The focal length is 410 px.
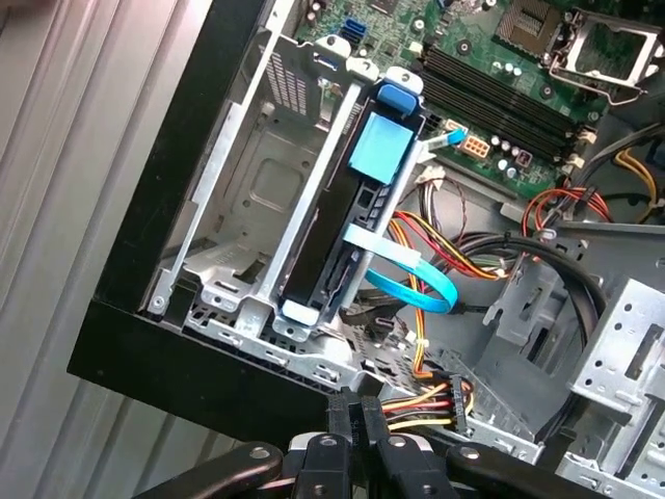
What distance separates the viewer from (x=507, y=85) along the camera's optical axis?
0.32m

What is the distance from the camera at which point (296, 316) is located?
0.608 feet

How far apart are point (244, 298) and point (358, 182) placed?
0.248 feet

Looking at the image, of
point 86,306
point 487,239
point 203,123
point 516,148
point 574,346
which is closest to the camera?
point 203,123

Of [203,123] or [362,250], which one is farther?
[362,250]

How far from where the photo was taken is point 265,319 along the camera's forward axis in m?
0.20

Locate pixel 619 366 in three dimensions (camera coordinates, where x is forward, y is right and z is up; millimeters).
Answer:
(198, 140, -54)

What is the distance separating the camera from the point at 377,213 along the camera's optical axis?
19.7 cm

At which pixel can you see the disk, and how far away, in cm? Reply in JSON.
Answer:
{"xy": [353, 222], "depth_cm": 19.2}

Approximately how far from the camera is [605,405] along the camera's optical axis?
0.695 ft

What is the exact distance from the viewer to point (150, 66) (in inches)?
12.85

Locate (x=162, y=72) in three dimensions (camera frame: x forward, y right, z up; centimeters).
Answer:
(32.8, -13.7, 14.7)

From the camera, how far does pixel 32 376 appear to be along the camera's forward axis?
13.79 inches

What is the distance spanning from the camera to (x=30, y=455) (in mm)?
358

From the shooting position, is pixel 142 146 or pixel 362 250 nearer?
pixel 362 250

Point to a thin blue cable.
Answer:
(400, 282)

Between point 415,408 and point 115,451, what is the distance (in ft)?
1.03

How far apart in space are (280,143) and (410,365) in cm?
19.9

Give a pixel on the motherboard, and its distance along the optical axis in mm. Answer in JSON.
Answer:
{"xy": [520, 73], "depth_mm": 317}

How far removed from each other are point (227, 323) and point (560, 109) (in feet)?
1.02
